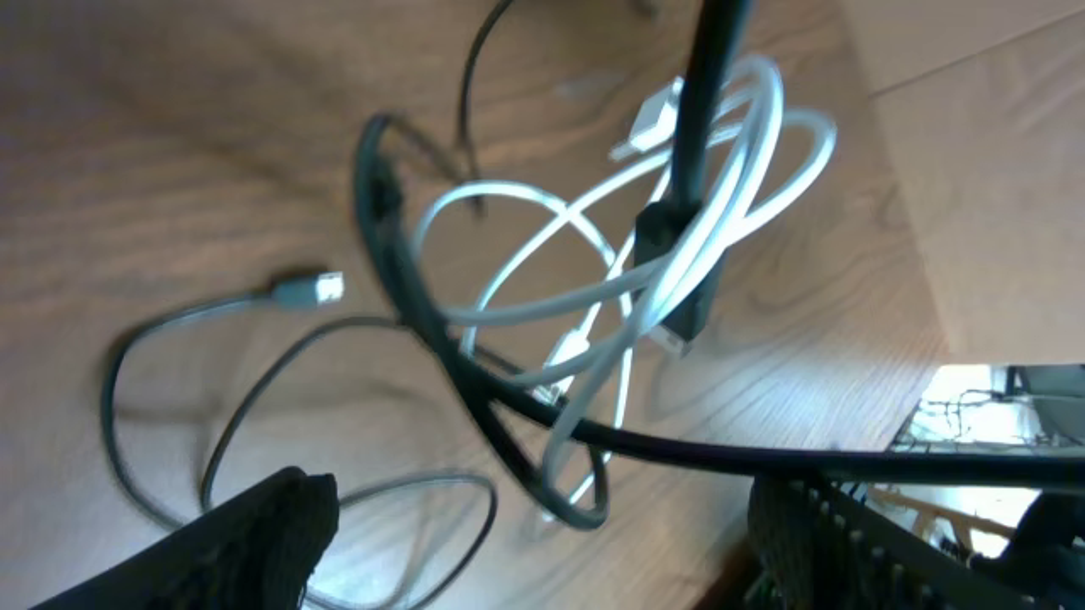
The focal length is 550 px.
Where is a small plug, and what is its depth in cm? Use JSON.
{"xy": [311, 290], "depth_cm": 29.8}
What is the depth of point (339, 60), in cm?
32.4
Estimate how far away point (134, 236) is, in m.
0.257
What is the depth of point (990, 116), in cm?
67.3
